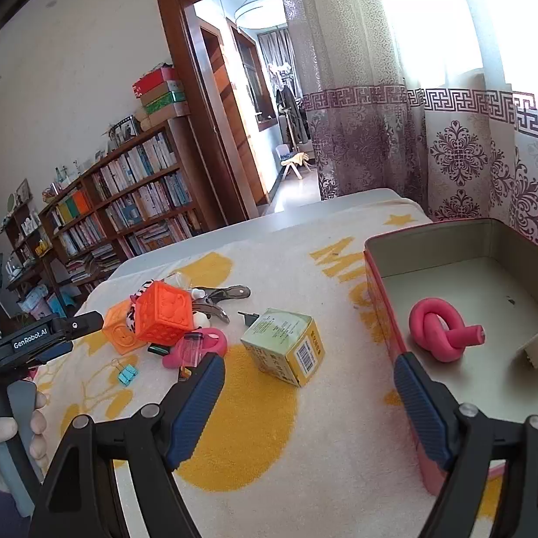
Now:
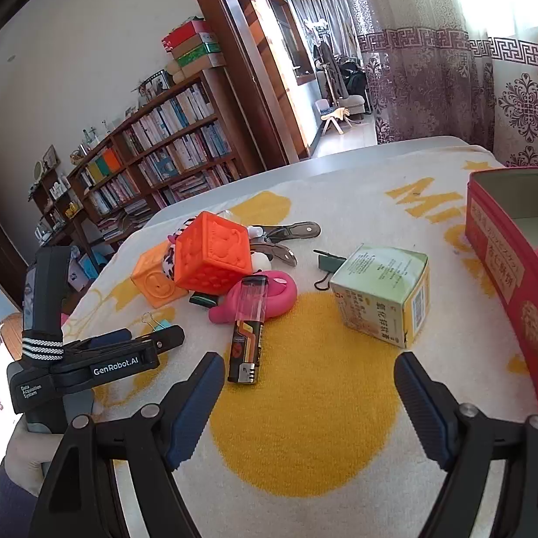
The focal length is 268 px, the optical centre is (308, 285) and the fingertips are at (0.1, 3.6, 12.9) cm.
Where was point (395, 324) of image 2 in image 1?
[286, 369]
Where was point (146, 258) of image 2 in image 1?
[113, 312]
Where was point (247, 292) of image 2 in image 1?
[187, 345]
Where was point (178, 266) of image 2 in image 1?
[138, 322]
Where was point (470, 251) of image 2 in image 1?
[369, 305]
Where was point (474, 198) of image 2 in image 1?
[367, 262]
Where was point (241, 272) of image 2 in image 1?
[185, 329]
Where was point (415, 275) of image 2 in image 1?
[298, 334]
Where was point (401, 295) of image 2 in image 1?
[284, 349]
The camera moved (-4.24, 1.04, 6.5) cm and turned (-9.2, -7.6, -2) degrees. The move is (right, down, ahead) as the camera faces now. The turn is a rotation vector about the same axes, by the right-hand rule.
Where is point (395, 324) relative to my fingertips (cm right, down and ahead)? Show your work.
Match in image 1: (286, 369)
Lens distortion: too large to triangulate
Estimated depth ≈ 15.0 cm
Right of the camera ≈ 5.1 cm
Down from the camera ≈ 2.3 cm
Offset = (right, down, depth) - fingertips = (5.1, 2.3, 15.0) - (0.1, 3.6, 12.9) = (5.0, -1.3, 2.1) cm
Would the fingertips close on that exact spot? no
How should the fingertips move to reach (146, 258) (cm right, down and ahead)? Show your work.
Match in image 1: (113, 312)
Lens distortion: too large to triangulate
Estimated depth ≈ 28.7 cm
Right of the camera ≈ -20.1 cm
Down from the camera ≈ -3.3 cm
Offset = (right, down, depth) - fingertips = (-20.1, -3.3, 28.7) - (0.1, 3.6, 12.9) = (-20.2, -6.9, 15.8) cm
Would the fingertips close on that exact spot? no
